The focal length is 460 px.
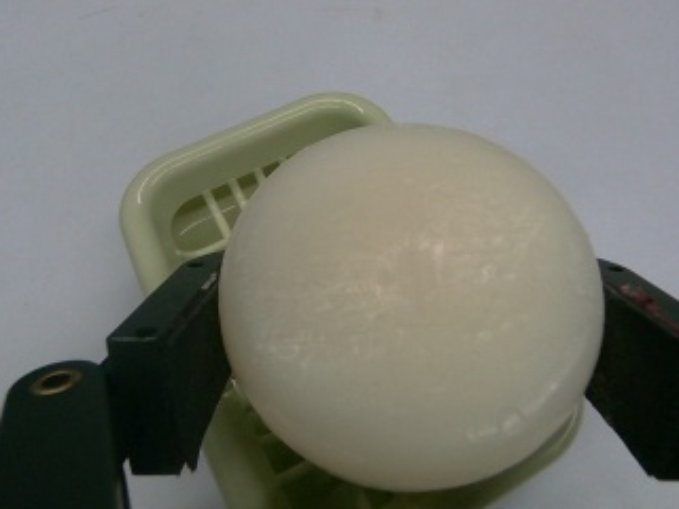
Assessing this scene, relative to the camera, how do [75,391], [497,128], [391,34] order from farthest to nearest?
[391,34] > [497,128] > [75,391]

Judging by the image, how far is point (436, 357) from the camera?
6.4 cm

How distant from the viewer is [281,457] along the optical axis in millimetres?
109

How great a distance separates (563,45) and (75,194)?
0.211 meters

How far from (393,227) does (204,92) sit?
15.0 cm

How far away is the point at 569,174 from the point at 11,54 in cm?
23.9

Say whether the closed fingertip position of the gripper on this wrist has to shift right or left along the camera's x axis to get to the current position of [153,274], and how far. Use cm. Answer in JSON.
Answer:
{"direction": "left", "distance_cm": 6.1}

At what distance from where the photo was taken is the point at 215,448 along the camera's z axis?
0.101m

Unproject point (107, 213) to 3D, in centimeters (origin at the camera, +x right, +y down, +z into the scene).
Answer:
(-8.3, -1.5, 16.5)

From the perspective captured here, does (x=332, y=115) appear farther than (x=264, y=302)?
Yes

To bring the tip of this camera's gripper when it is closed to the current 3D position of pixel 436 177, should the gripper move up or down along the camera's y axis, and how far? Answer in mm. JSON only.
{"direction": "up", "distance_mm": 19}

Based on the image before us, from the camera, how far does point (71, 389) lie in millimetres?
62

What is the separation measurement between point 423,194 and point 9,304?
146mm

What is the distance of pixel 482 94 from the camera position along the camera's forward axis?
18.8 cm

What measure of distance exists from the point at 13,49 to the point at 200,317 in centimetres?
20.3

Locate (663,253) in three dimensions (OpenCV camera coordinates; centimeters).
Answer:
(11.1, 0.0, 15.4)

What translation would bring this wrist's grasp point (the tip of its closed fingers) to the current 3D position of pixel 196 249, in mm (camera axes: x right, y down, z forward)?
(-57, -8, 28)

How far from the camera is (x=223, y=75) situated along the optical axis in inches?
7.67

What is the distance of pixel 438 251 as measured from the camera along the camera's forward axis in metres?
0.069

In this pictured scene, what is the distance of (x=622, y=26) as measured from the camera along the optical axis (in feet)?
0.678

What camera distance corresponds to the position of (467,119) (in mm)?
182

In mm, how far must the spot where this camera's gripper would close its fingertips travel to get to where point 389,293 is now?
45

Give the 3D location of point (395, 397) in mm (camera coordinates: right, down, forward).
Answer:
(8, 20, 63)

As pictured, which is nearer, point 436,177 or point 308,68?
point 436,177

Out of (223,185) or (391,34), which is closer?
(223,185)

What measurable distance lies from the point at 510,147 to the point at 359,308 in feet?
0.441

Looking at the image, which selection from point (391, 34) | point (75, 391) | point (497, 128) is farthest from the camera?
point (391, 34)
